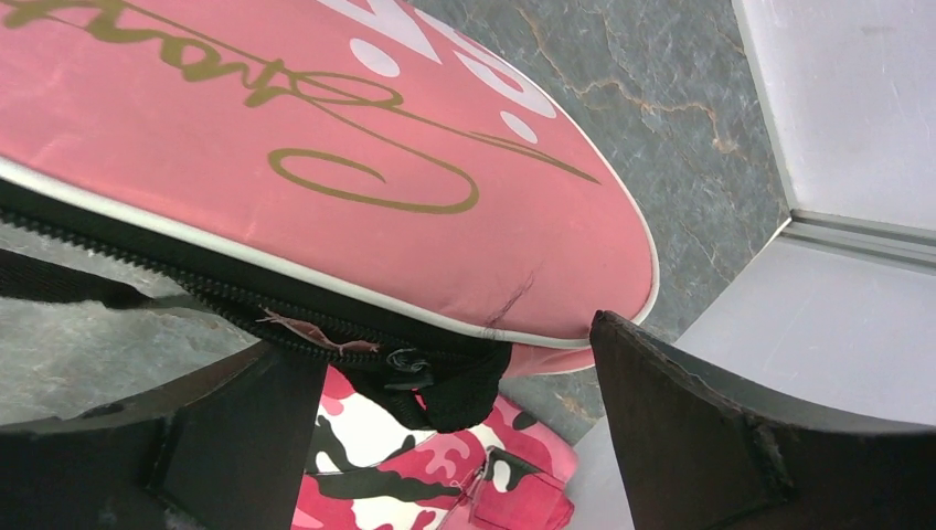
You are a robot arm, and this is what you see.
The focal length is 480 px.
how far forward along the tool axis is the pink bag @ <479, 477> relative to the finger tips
It's 3.1 cm.
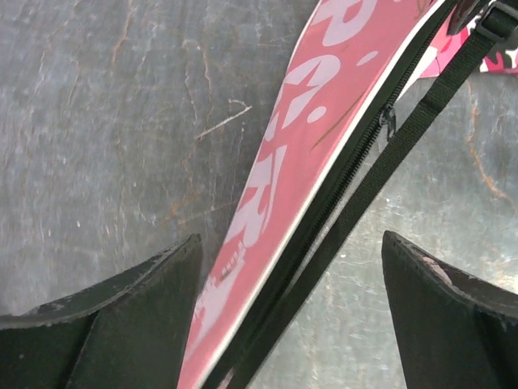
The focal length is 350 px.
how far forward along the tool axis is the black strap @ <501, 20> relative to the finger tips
It's 14.3 cm.
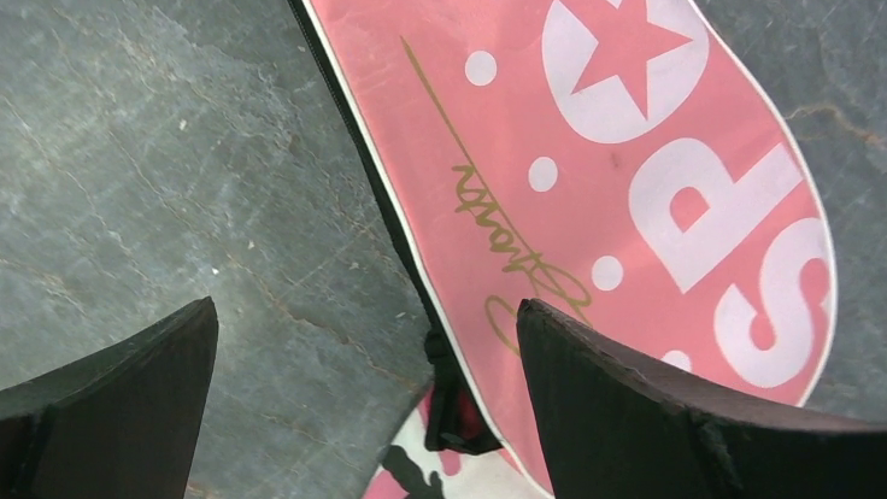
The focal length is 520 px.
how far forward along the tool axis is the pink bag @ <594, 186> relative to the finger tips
It's 11.8 cm.
